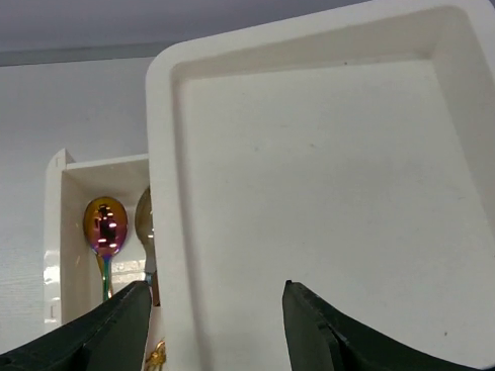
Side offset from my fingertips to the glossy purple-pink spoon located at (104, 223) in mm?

Left 98 millimeters

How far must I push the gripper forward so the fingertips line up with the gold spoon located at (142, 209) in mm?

Approximately 165 millimeters

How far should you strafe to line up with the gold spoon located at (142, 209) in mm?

Left 65 millimeters

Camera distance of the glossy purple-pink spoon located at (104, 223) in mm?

Approximately 355 millimeters

